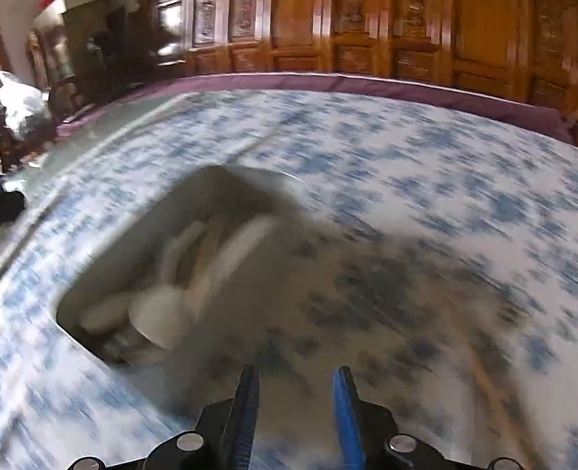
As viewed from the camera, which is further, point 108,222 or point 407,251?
point 108,222

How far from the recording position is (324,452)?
170 millimetres

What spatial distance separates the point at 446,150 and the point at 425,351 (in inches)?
12.42

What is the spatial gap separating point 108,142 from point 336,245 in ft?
1.878

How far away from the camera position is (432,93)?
0.949m

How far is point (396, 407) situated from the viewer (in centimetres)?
18.6

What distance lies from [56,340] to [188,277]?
14.4 cm

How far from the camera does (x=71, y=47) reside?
141.9 cm

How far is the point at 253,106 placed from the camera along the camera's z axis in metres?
0.633

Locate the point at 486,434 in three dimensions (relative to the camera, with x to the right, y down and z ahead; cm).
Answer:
(12.2, 11.7, 16.0)

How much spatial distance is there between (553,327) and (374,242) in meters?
0.174

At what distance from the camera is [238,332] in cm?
24.3

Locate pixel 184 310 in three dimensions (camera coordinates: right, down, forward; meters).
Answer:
(-0.075, 0.052, 0.237)

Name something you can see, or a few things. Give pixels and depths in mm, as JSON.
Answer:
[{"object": "tray", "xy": [164, 217], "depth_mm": 310}]

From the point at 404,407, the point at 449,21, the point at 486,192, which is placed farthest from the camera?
the point at 449,21

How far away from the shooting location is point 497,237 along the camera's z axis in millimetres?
291

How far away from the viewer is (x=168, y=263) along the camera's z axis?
0.974ft

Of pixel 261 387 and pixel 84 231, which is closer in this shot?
pixel 261 387
